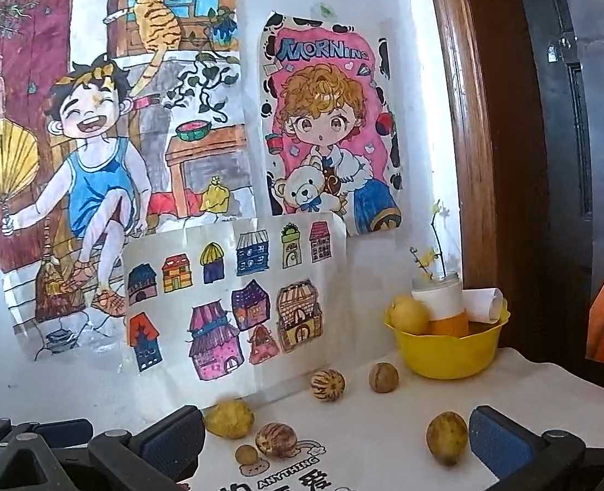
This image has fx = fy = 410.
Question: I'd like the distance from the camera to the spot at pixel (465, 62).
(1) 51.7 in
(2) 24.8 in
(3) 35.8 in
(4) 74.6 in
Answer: (2) 24.8 in

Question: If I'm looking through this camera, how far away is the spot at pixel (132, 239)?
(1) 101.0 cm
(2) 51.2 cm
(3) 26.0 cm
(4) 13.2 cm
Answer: (2) 51.2 cm

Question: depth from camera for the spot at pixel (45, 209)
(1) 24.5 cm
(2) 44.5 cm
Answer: (2) 44.5 cm

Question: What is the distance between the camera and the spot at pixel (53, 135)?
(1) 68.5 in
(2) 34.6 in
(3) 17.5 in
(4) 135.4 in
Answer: (3) 17.5 in

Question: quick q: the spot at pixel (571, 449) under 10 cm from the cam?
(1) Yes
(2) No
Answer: (1) Yes

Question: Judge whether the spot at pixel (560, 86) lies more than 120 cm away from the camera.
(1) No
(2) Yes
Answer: (1) No

